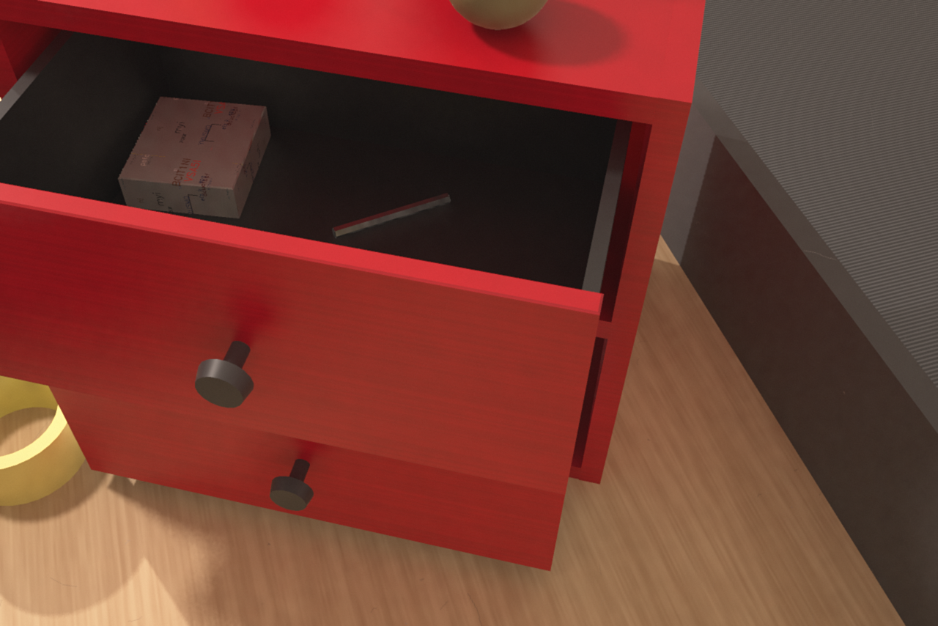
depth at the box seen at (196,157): 64.2 centimeters
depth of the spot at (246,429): 62.1 centimeters
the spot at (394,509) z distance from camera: 65.6 centimeters
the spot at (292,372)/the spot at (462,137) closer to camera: the spot at (292,372)
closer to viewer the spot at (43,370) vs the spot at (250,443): the spot at (43,370)
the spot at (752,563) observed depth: 69.9 centimeters
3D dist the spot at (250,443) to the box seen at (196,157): 18.7 centimeters
